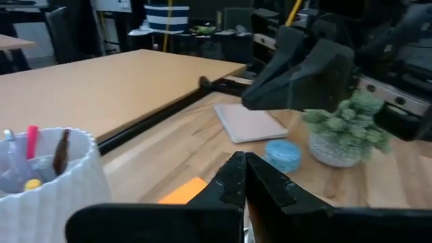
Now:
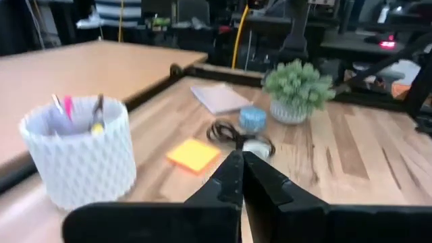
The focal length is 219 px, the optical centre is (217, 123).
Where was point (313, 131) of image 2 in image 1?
[369, 180]
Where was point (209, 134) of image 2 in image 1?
hidden
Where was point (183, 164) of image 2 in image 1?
hidden
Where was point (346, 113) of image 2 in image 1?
[424, 156]
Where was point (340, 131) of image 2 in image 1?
[414, 184]
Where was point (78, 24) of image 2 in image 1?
[130, 33]
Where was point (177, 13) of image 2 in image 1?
[223, 21]
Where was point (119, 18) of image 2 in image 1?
[166, 27]
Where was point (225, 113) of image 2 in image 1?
[250, 142]
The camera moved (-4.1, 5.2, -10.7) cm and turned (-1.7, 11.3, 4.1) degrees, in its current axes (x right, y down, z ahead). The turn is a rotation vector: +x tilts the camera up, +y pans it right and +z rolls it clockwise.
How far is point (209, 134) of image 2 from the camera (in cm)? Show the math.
In image 1: hidden, so can't triangulate
Estimated depth ~ 48.0 cm
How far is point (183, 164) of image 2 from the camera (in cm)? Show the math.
In image 1: hidden, so can't triangulate
Estimated depth ~ 38.9 cm
